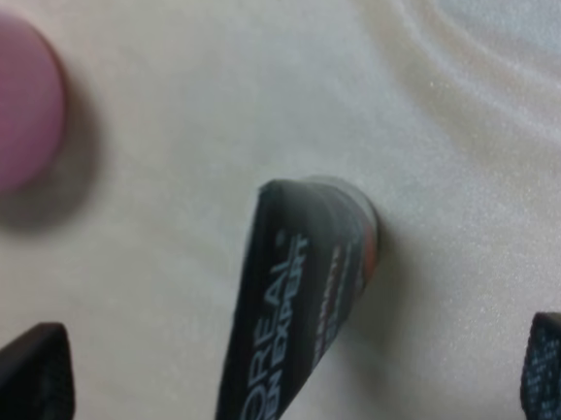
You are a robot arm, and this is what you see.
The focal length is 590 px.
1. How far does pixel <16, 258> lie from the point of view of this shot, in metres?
Approx. 0.275 metres.
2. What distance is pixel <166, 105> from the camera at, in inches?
Approx. 9.7 inches.
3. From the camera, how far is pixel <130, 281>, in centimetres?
Approx. 26.4 centimetres.
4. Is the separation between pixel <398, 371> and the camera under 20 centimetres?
No.
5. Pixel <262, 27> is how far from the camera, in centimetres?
Approx. 23.2 centimetres.
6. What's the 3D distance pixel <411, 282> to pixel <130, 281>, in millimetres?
Approx. 122 millimetres.
